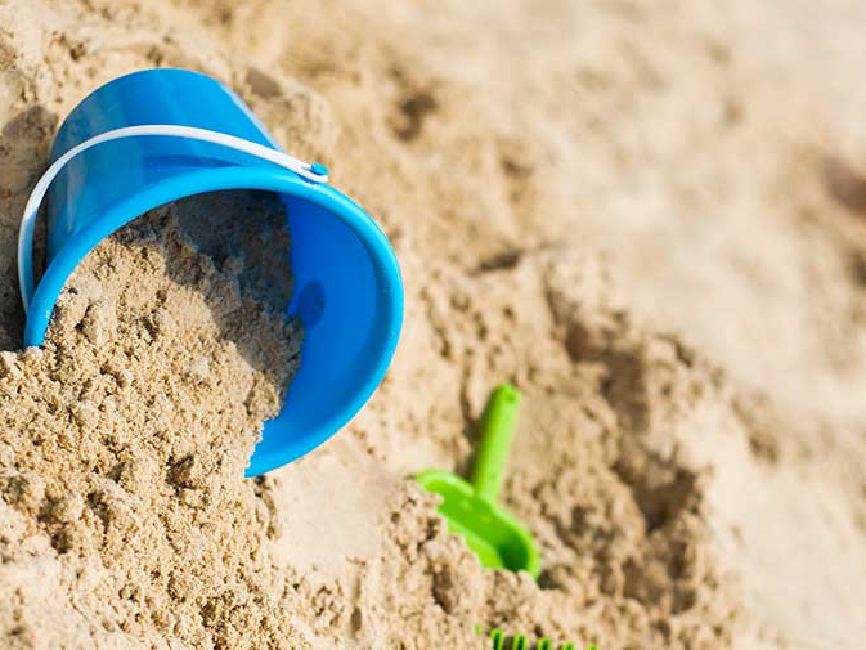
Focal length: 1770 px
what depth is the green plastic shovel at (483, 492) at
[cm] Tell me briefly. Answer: The depth of the green plastic shovel at (483, 492) is 89.7cm.
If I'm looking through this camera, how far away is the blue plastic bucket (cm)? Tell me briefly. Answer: The camera sees the blue plastic bucket at a depth of 73.8cm.
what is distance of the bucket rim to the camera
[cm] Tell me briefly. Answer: Relative to the camera, the bucket rim sits at a depth of 71.9cm.
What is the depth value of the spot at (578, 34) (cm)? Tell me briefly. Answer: The spot at (578, 34) sits 122.0cm from the camera.
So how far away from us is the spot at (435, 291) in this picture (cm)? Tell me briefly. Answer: The range from the camera to the spot at (435, 291) is 93.7cm.
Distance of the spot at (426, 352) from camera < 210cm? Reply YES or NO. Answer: YES
